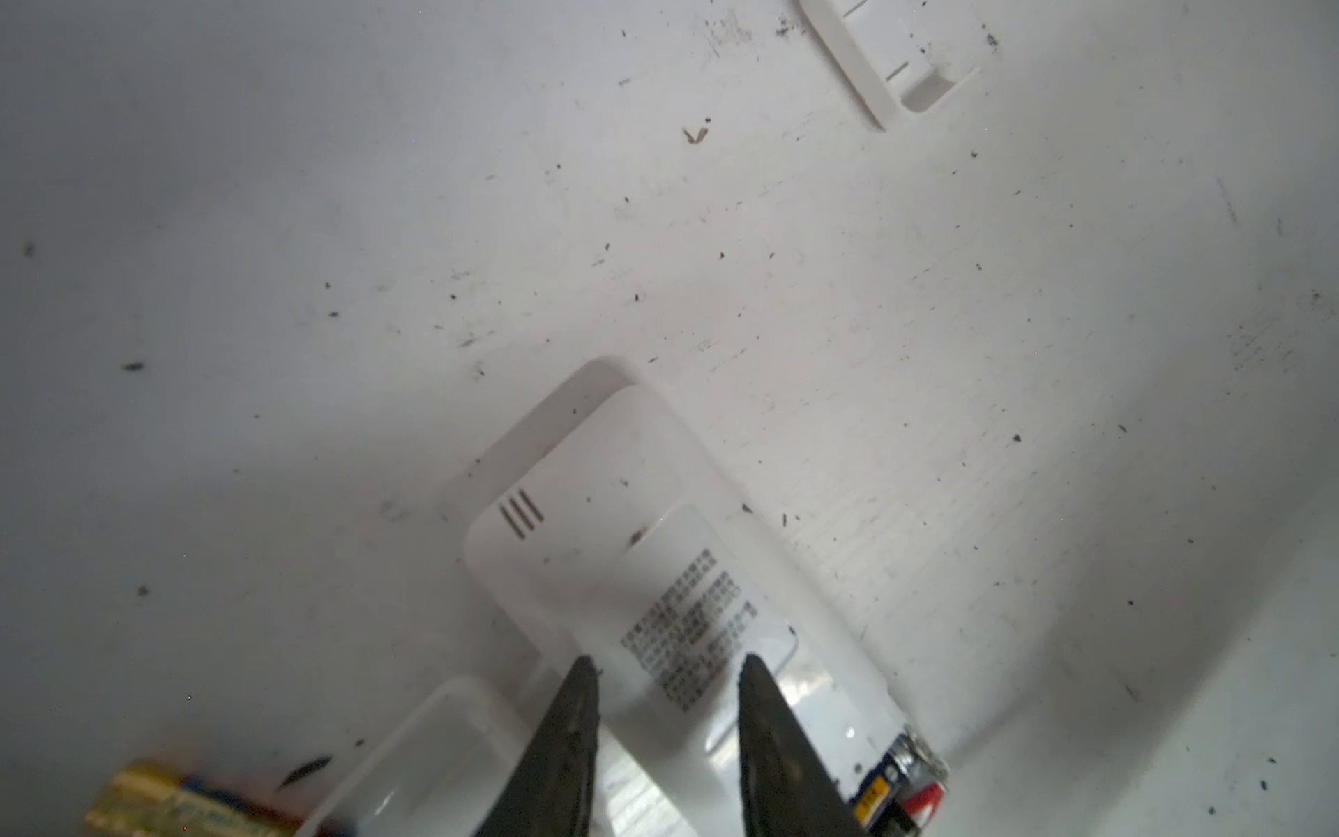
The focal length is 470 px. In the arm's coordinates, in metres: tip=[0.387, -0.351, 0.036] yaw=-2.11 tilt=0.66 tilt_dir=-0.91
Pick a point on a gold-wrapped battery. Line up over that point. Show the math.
Gold-wrapped battery: at (166, 796)
Spot straight below the gripper: (654, 669)
Offset right in the picture ≈ -0.087 m
Offset up in the picture ≈ -0.016 m
Picture right, in the arm's axes = (cos(yaw), sin(yaw)) = (cos(-2.11), sin(-2.11)) = (-0.513, -0.858)
Picture up, in the arm's axes = (-sin(yaw), cos(yaw)) = (0.858, -0.513)
Move = offset right * picture right + offset up * picture up = -0.087 * (-0.513, -0.858) + (-0.016) * (0.858, -0.513) = (0.031, 0.083) m
Goal = tip + move = (0.387, -0.351) + (0.031, 0.083) = (0.418, -0.268) m
Distance to move = sqrt(0.031^2 + 0.083^2) = 0.089 m
Lined up before moving (within 0.02 m)? 0.089 >= 0.02, so no
